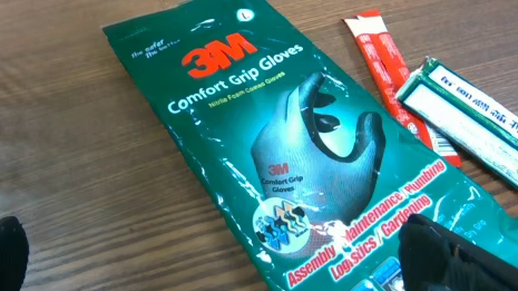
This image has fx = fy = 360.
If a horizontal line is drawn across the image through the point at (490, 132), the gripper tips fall below it.
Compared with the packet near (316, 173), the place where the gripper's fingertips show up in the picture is lower.
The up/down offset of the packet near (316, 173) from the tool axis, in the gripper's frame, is 58 mm down.
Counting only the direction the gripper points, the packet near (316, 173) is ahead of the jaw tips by 107 mm.
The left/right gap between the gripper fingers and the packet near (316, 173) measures 61 mm to the right.
